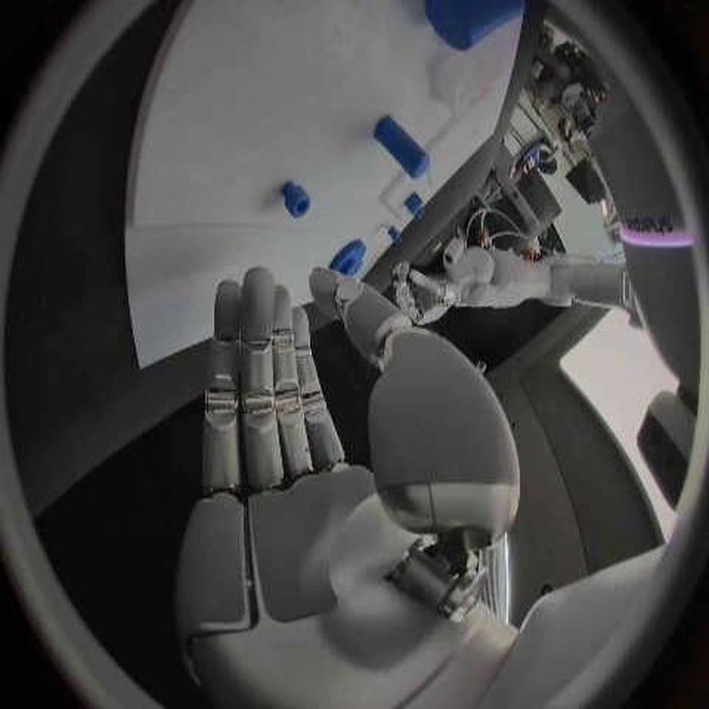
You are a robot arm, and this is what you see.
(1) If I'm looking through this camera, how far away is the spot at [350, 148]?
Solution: 11.2 centimetres, roughly.
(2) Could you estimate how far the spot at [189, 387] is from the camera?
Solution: That's 20.9 centimetres.
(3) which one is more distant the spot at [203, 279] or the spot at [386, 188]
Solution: the spot at [386, 188]
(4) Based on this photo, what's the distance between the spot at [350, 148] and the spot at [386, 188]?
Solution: About 9.1 centimetres apart.
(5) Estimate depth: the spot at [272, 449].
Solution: About 7.9 centimetres.
